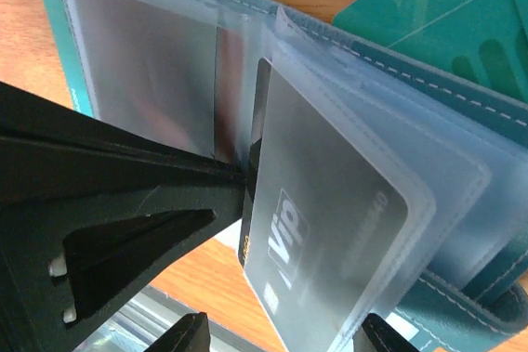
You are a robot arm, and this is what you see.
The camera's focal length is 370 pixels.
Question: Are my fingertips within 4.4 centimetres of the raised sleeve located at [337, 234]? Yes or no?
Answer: yes

